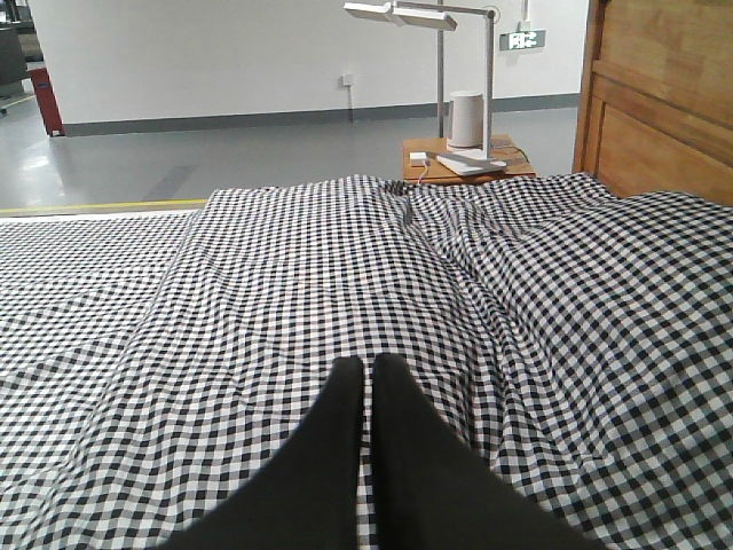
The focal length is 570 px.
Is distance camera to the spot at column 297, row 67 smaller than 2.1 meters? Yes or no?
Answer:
No.
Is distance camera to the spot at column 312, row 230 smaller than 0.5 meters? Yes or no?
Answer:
No.
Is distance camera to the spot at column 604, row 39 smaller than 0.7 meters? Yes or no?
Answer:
No.
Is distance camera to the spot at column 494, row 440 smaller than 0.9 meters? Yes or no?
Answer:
Yes.
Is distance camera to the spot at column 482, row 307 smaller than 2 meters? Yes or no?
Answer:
Yes.
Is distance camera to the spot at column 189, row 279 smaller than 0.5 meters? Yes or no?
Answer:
No.
